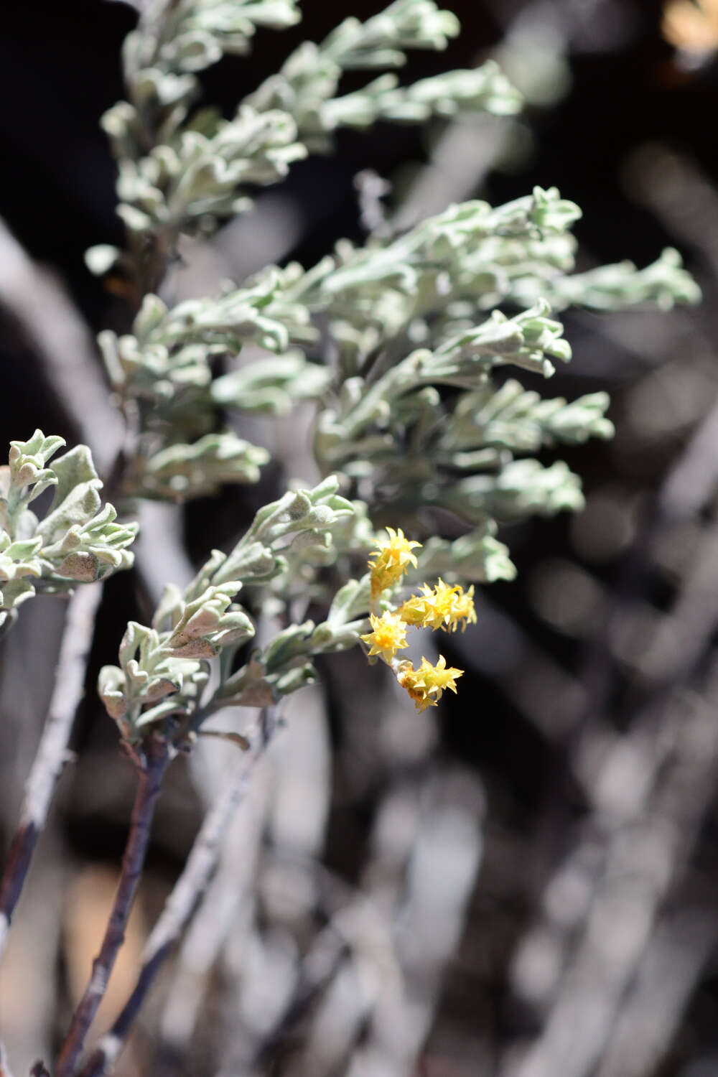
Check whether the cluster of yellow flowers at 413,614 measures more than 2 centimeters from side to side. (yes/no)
no
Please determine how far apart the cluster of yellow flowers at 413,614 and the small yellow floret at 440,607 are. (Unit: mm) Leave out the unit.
2
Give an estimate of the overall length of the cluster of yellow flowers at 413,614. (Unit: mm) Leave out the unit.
14
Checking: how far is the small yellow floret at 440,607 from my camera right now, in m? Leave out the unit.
0.109
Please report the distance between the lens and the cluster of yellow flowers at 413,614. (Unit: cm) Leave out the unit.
10.9
